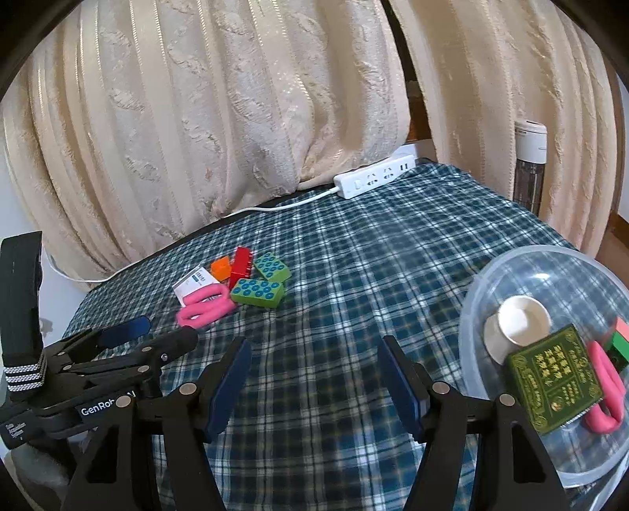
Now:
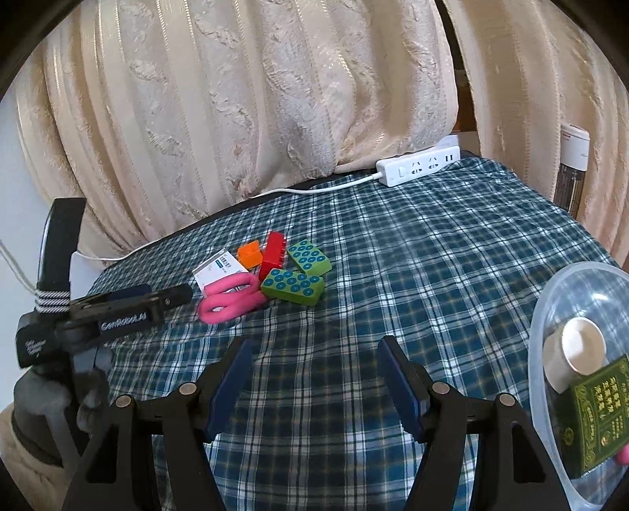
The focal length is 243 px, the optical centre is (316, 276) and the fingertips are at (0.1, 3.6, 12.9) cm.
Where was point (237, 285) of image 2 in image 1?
[211, 295]
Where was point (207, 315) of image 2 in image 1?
[186, 323]
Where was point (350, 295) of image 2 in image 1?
[305, 296]
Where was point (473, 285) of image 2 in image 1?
[415, 279]
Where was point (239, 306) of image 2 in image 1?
[213, 312]
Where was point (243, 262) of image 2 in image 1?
[216, 275]
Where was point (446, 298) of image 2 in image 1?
[390, 291]
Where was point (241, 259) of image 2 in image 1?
[214, 273]
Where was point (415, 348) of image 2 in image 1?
[360, 336]
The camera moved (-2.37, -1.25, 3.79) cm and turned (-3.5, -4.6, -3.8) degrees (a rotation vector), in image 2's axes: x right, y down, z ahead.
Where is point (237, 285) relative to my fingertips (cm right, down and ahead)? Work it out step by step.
In image 1: (211, 295)
Lens distortion: small
With the camera's turn undone = (211, 295) rotated by (3.5, 4.6, 3.8) degrees = (233, 274)
Shift in y = 274 - 285 = -11 px
Pixels from centre = 274 - 276 = -2 px
Depth = (focal length * move down - pixels from centre * move ahead) / shift = (243 * (-1.25) - (-2) * 3.79) / (-11) = (-303.75 - (-7.58)) / (-11) = -296.17 / (-11) = 26.9 cm
Right of the camera ~ -9.0 cm
Down from the camera ~ 1.0 cm
From the fingertips = (right, down, depth) - fingertips = (-9.0, 1.0, 26.9) - (0.1, 3.6, 12.9) = (-9.1, -2.6, 14.0) cm
Between the fingers? no
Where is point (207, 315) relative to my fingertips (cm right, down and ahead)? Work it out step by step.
In image 1: (186, 323)
Lens distortion: large, but it mostly cancels out here
With the camera's turn undone = (186, 323) rotated by (3.5, 4.6, 3.8) degrees = (209, 299)
Shift in y = 299 - 315 = -16 px
Pixels from centre = 299 - 276 = 23 px
Depth = (focal length * move down - pixels from centre * move ahead) / shift = (243 * (-1.25) - 23 * 3.79) / (-16) = (-303.75 - 87.17) / (-16) = -390.92 / (-16) = 24.4 cm
Right of the camera ~ -11.9 cm
Down from the camera ~ 4.3 cm
From the fingertips = (right, down, depth) - fingertips = (-11.9, 4.3, 24.4) - (0.1, 3.6, 12.9) = (-12.0, 0.7, 11.5) cm
Between the fingers? no
